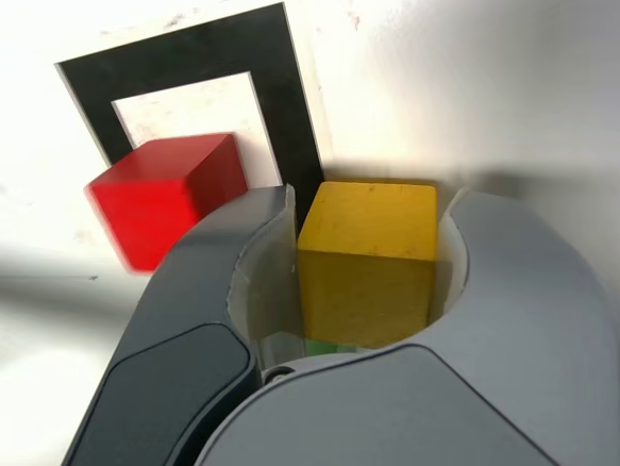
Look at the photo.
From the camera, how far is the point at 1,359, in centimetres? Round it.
Around 33 centimetres.

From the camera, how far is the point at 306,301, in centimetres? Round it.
Around 13 centimetres.

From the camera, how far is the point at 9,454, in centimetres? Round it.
Around 48 centimetres.

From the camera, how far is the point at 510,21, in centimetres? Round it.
Around 12 centimetres.

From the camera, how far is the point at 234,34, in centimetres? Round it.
Around 14 centimetres.

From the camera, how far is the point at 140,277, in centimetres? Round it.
Around 22 centimetres.

